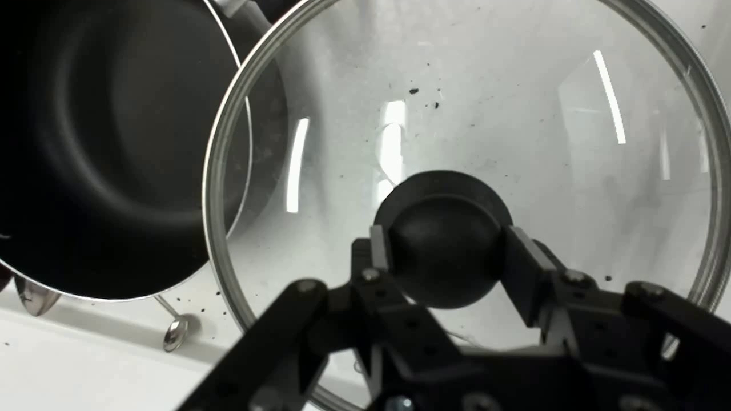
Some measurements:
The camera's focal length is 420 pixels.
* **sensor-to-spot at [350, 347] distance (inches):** 4.7
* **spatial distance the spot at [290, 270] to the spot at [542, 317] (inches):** 11.4
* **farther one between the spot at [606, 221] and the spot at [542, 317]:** spot at [606, 221]
